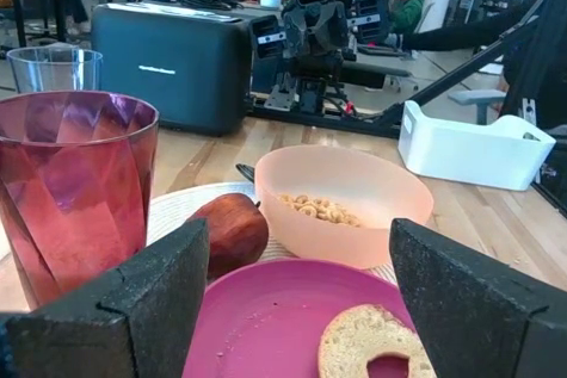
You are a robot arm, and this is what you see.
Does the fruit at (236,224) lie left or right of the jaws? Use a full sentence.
With the gripper as reference, the fruit at (236,224) sits to the left.
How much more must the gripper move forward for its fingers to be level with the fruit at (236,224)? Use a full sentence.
Projected onto the approach axis, the distance from the fingertips to the fruit at (236,224) comes to 17.8 cm.
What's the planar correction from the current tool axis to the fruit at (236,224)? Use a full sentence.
It's 3.4 cm left and 9.3 cm down in the gripper's frame.
